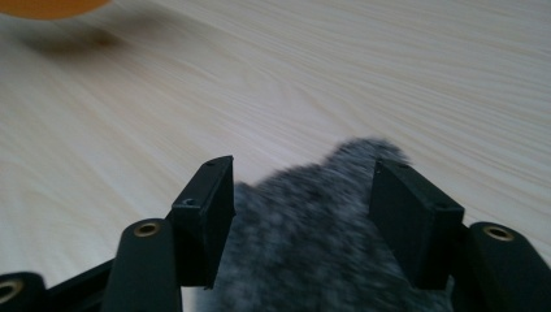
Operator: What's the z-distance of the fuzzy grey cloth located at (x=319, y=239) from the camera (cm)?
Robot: Depth: 15.0 centimeters.
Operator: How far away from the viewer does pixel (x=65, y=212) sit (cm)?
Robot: Roughly 17.1 centimeters.
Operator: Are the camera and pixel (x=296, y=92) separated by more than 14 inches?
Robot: no
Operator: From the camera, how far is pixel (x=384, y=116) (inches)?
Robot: 8.2 inches or so.
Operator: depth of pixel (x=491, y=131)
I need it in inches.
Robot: That's 7.7 inches.
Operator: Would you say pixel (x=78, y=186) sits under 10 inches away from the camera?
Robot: yes
